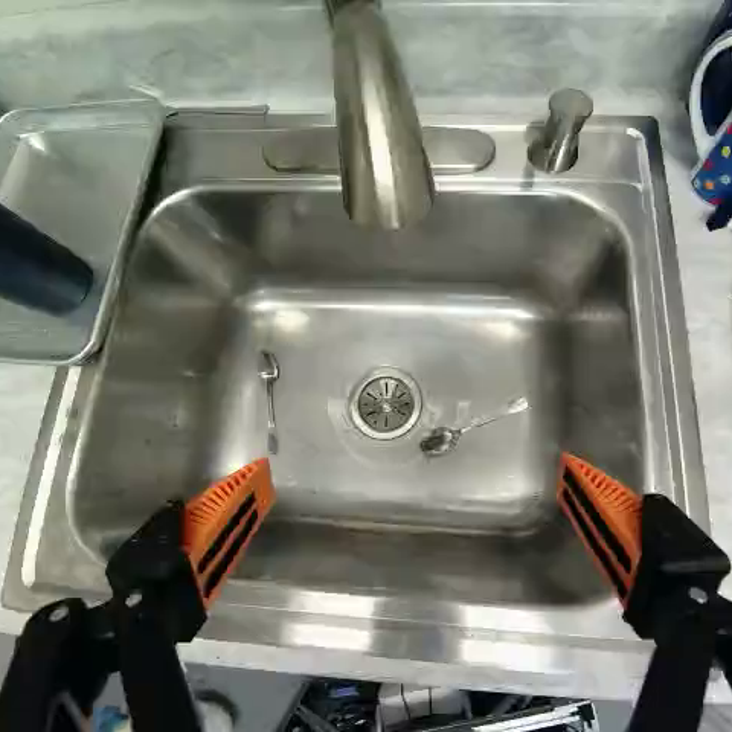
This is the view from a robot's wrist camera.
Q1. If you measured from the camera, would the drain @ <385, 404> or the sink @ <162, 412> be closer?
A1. the sink

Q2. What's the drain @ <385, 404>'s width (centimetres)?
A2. about 11.2 cm

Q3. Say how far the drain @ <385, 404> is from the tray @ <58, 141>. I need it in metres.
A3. about 0.542 m

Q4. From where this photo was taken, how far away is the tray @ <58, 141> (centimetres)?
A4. about 44.2 cm

